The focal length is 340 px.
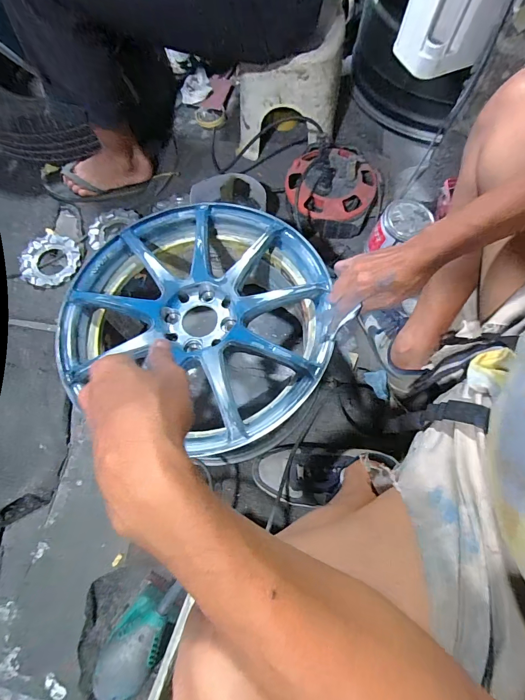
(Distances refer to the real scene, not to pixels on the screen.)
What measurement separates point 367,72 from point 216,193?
0.505m

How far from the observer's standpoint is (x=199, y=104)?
0.914 meters

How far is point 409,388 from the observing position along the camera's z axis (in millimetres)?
636

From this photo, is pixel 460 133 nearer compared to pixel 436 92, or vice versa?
pixel 460 133

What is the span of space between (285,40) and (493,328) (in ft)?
2.116

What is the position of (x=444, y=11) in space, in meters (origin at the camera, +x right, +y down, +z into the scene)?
(0.257, -0.478, 0.477)

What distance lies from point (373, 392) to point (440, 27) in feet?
1.938

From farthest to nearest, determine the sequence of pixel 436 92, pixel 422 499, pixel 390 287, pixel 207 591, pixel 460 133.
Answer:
pixel 436 92 → pixel 460 133 → pixel 390 287 → pixel 422 499 → pixel 207 591

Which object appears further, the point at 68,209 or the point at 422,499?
the point at 68,209

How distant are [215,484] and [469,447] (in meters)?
0.447

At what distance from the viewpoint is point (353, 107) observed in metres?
0.932

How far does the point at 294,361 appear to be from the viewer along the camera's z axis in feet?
1.580

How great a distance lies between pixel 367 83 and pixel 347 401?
0.812 metres

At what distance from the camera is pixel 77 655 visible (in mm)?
560

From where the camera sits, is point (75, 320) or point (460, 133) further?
point (460, 133)

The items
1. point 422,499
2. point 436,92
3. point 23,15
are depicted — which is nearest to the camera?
point 422,499

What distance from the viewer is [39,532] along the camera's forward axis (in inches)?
24.66

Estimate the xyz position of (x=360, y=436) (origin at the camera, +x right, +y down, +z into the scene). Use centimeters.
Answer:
(18.5, 16.3, 63.6)

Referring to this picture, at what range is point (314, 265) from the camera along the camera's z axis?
0.555 metres

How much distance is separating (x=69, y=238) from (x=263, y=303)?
1.864ft

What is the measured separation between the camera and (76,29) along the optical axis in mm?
530

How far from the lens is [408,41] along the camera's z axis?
528mm

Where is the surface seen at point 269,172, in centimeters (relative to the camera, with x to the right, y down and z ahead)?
(1.8, -45.2, 86.1)
